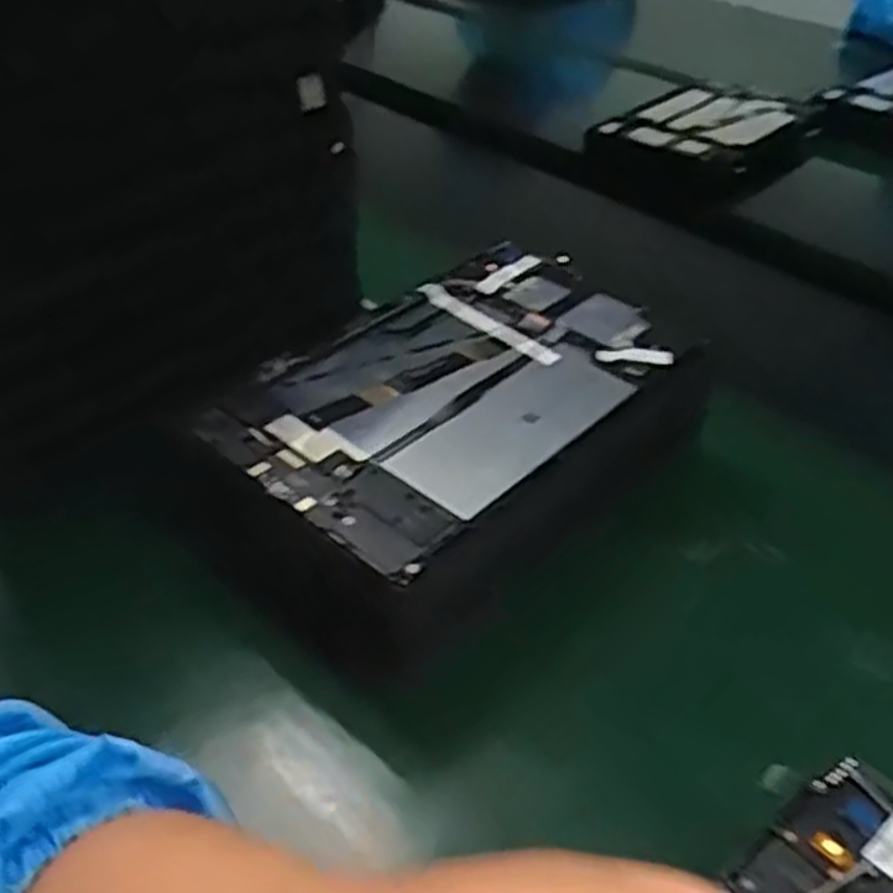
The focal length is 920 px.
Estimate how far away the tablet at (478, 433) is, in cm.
45.4
